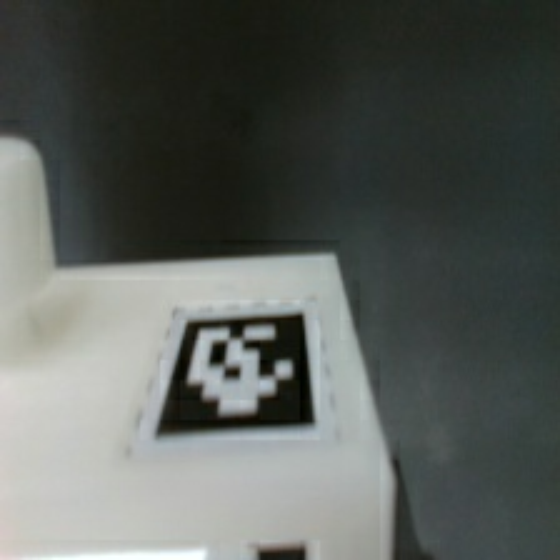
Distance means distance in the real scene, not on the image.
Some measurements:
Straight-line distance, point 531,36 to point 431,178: 0.040m.
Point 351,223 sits 0.141m from the camera.
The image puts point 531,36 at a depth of 0.129m.
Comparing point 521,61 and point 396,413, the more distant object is point 396,413.
